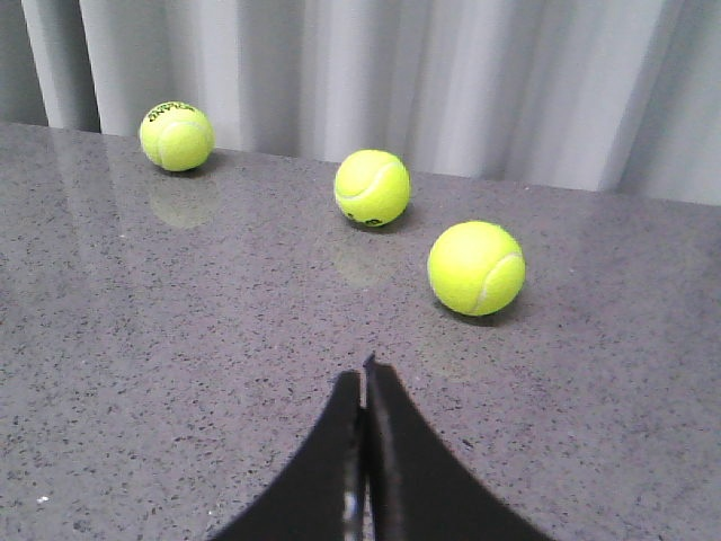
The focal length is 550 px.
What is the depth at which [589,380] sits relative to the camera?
355 mm

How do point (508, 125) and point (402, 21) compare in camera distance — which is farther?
point (508, 125)

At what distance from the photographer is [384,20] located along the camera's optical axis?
54.7cm

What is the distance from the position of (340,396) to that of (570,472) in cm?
24.4

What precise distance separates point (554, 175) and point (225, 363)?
0.44 m

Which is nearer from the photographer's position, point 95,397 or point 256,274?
point 95,397

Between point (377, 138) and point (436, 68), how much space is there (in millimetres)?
96

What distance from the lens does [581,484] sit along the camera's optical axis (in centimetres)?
29.0

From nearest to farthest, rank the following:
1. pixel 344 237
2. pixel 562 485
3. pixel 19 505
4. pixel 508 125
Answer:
pixel 19 505 < pixel 562 485 < pixel 344 237 < pixel 508 125

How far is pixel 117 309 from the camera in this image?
14.86 inches

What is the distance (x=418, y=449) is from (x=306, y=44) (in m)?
0.56

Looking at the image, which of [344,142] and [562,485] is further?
[344,142]

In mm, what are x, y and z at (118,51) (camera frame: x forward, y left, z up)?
(591, 251, 218)

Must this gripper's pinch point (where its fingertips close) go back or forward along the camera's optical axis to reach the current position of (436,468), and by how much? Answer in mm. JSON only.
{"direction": "back", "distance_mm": 40}

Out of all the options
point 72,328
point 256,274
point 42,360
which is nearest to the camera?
point 42,360

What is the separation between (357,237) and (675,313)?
0.835ft

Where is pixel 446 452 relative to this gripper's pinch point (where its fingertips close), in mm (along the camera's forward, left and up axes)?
(-35, -10, 3)

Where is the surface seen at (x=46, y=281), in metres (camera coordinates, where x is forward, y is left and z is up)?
(0.398, 0.221, -0.017)

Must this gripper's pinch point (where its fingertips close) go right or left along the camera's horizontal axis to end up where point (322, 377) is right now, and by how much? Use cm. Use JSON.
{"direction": "left", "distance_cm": 2.4}

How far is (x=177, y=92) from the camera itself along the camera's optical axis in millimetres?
632

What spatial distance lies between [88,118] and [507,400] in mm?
571

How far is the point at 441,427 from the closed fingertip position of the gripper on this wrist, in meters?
0.21

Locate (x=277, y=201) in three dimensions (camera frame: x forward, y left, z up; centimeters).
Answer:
(52.8, 7.6, 5.4)

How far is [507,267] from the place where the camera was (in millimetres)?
371

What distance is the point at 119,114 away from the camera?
0.63 m

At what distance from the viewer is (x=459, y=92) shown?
57.8 centimetres

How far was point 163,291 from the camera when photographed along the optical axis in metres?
0.40
